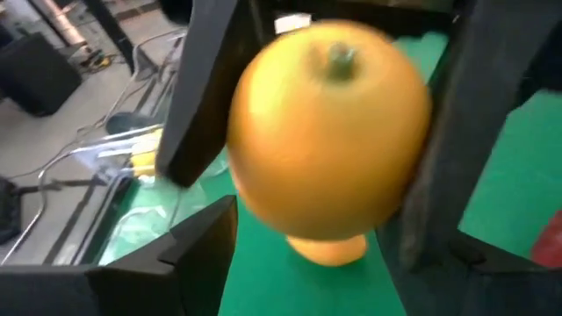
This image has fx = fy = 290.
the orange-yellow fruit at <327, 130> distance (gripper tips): 5.8 cm
